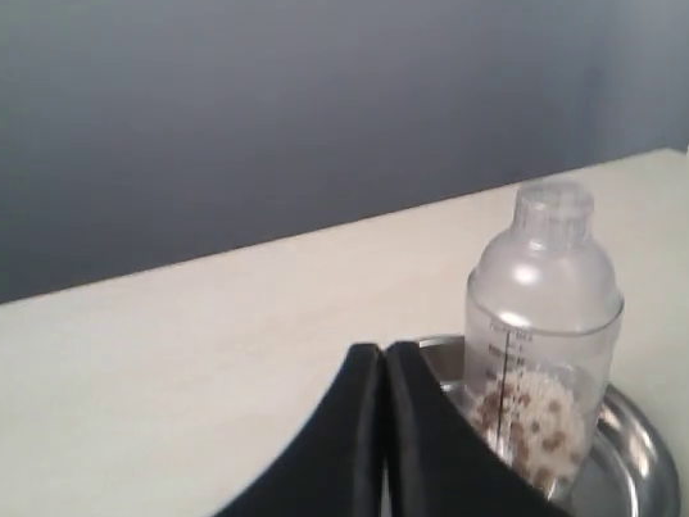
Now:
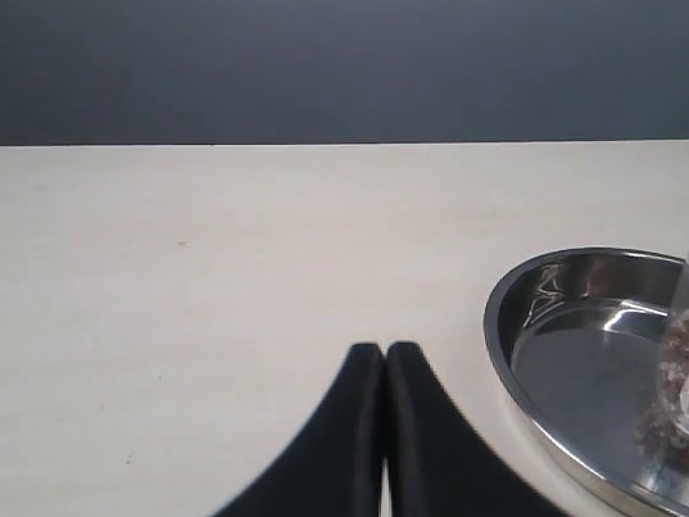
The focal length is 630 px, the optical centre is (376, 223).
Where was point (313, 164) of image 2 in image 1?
[120, 306]
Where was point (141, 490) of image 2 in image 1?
out of view
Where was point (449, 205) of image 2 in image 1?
[266, 322]
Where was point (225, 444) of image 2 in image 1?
out of view
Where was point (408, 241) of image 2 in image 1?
[229, 376]
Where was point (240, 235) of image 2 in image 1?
[46, 418]
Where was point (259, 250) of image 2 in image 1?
[70, 432]
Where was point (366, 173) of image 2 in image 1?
[178, 303]
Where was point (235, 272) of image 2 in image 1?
[45, 468]
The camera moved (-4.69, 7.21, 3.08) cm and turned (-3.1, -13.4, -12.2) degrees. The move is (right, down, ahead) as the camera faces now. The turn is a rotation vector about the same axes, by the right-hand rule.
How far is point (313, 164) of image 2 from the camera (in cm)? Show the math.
In image 1: (120, 306)
Lens distortion: small
Corrected for the turn = (120, 306) rotated by (3.1, 13.4, 12.2) degrees = (272, 230)
Shift in y = 230 - 164 = 66 px
Pixels from centre = 230 - 223 = 7 px
Depth = (focal length * move down - pixels from centre * move ahead) / shift = (630 * 7.21 - 7 * 3.08) / 66 = (4542.3 - 21.56) / 66 = 4520.74 / 66 = 68.5 cm
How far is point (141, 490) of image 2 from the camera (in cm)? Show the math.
In image 1: out of view, so can't triangulate
Depth ≈ 31.9 cm
